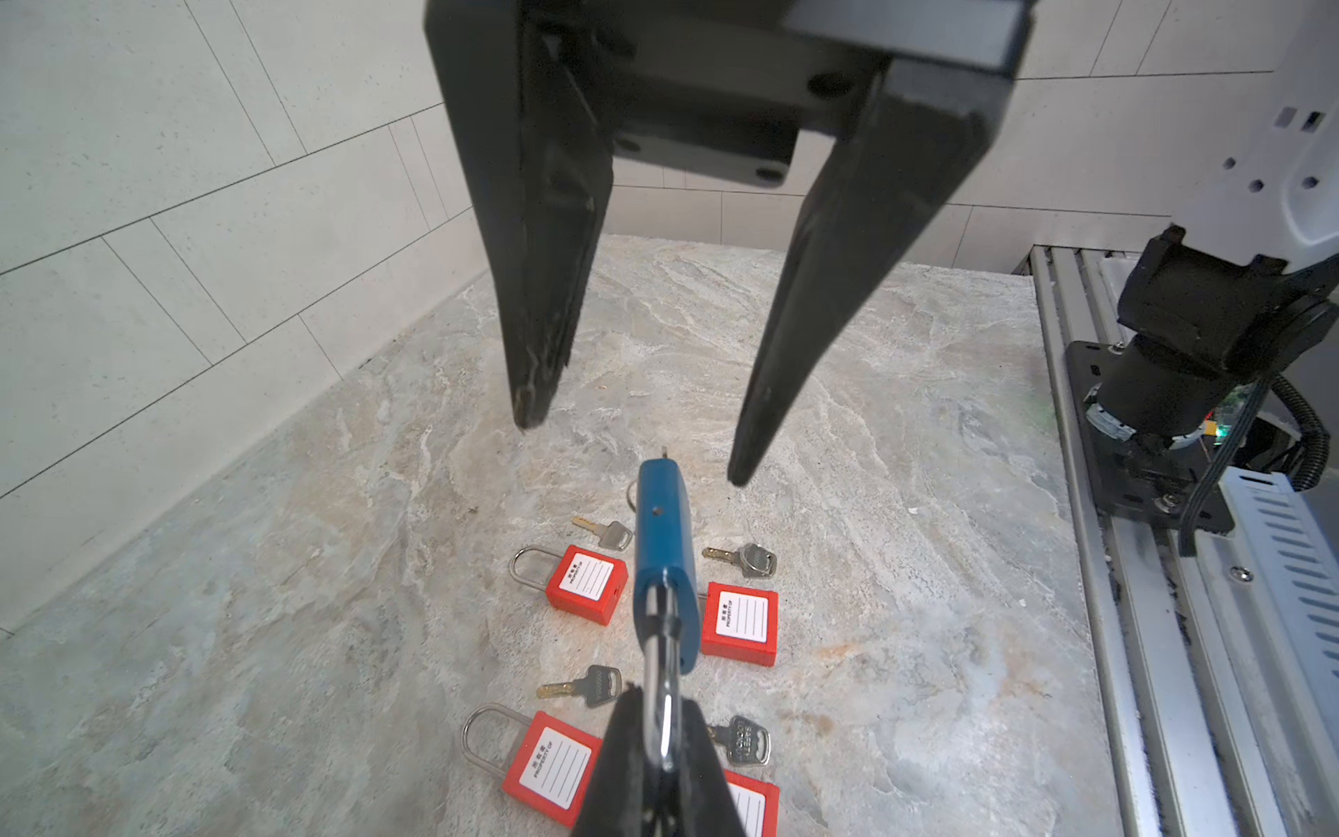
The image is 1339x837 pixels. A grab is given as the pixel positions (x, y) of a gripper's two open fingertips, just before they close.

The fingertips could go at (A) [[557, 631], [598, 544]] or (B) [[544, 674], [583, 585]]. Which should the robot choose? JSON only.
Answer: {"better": "A", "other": "finger_hits_object"}

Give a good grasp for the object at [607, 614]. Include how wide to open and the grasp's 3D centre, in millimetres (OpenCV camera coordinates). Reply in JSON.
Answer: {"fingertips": [[547, 621], [587, 545]], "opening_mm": 61, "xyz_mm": [-56, 93, 341]}

